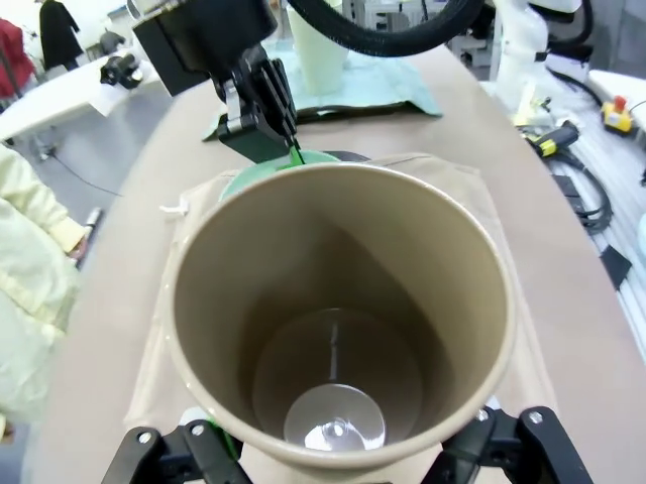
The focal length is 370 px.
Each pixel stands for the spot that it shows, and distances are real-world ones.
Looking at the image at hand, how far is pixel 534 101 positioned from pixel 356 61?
1.443 feet

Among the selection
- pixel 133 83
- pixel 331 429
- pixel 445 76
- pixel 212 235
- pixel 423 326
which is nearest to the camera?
pixel 212 235

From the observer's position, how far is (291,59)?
0.721m

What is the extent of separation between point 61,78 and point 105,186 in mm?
888

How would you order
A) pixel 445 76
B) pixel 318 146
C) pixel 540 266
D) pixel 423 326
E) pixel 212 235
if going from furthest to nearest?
pixel 445 76, pixel 318 146, pixel 540 266, pixel 423 326, pixel 212 235

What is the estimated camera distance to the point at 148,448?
0.265 feet

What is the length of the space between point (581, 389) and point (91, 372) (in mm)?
456

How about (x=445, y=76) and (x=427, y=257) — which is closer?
(x=427, y=257)

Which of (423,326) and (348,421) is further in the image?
(348,421)

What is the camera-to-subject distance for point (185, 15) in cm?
18.2

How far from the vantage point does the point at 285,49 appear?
765 millimetres

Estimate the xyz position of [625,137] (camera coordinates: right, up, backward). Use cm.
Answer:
(80.5, 29.7, -70.0)

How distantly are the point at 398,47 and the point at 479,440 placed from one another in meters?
0.217

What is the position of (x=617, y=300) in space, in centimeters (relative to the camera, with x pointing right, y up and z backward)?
(30.2, -5.3, -28.6)

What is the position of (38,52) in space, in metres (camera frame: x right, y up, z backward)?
(-3.995, 2.768, -3.478)

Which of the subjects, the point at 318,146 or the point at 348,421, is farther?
the point at 318,146

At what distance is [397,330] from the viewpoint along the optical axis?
15.3 cm

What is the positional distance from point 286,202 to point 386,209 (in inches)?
1.31

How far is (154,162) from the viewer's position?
0.530m

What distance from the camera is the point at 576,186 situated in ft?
1.974

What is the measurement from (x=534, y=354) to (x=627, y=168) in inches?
27.15

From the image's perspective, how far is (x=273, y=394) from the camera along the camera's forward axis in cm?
15.8

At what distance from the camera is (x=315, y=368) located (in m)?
0.168
